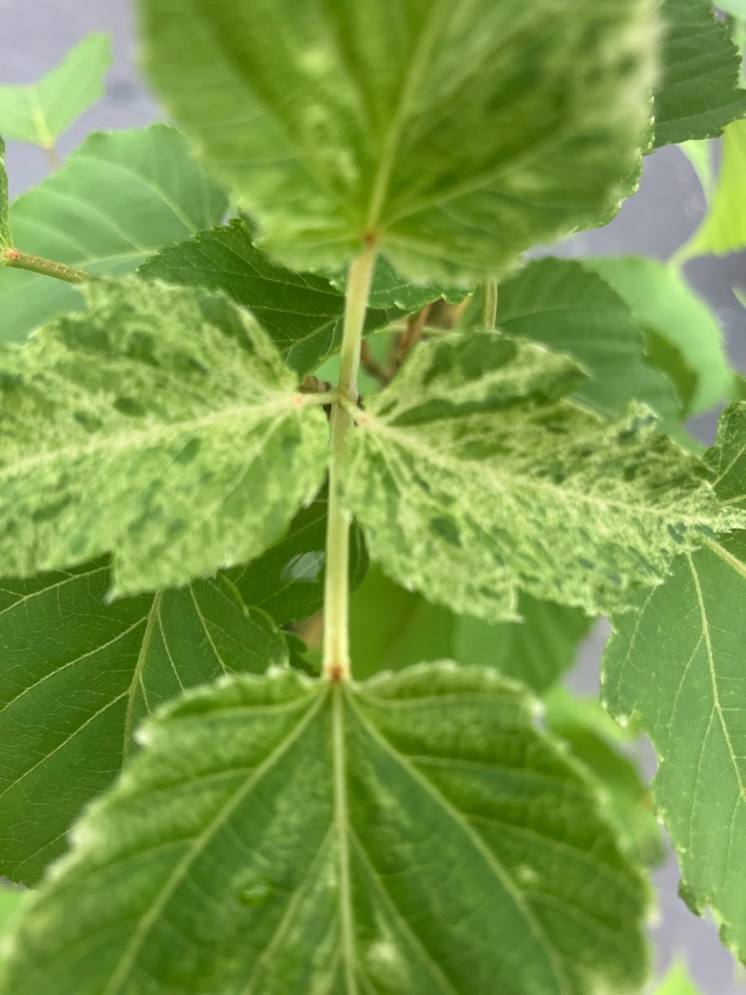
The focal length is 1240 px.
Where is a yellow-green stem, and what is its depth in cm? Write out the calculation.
Location: (335, 473)
Edge pixels: (329, 679), (371, 244)
Span in the image = √((371 - 329)² + (679 - 244)²) = 437 px
Real span ≈ 7.0 cm
Depth = focal length · real span / span in the image = 1240 · 7.0 / 437 = 19.9 cm
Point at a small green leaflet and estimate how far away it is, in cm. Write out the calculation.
Location: (517, 483)
Edge pixels: (353, 438), (705, 534)
Span in the image = √((705 - 353)² + (534 - 438)²) = 365 px
Real span ≈ 5.7 cm
Depth = focal length · real span / span in the image = 1240 · 5.7 / 365 = 19.4 cm
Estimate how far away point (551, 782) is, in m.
0.175
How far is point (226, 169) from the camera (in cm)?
15.8
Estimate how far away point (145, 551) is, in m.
0.182
